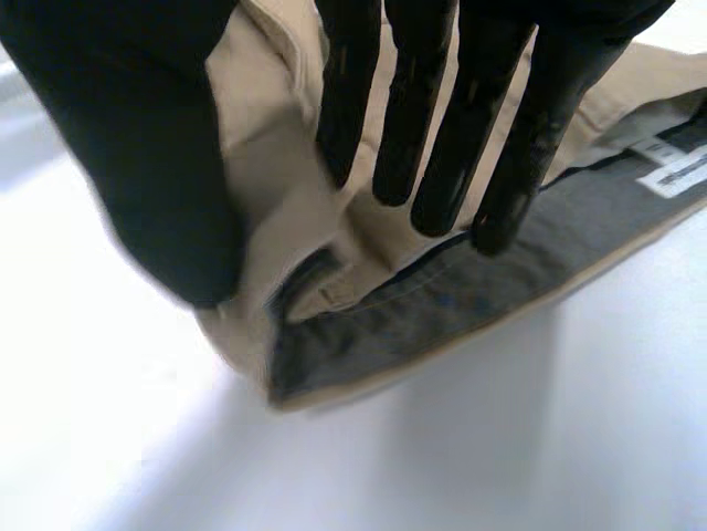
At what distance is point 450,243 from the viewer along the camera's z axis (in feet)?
0.61

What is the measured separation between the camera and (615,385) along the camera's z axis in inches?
5.89

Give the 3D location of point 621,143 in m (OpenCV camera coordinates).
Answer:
(0.137, -0.060, 0.218)

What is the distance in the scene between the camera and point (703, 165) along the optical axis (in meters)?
0.20

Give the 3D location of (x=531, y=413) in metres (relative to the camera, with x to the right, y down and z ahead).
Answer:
(0.063, 0.052, 0.149)

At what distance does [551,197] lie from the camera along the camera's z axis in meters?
0.20

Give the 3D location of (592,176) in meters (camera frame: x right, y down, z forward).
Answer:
(0.115, -0.040, 0.205)

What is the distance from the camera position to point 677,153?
212mm

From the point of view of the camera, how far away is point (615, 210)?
0.19m

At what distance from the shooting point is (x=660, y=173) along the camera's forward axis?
0.20 m

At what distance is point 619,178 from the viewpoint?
0.668ft

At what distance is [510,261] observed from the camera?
0.577ft
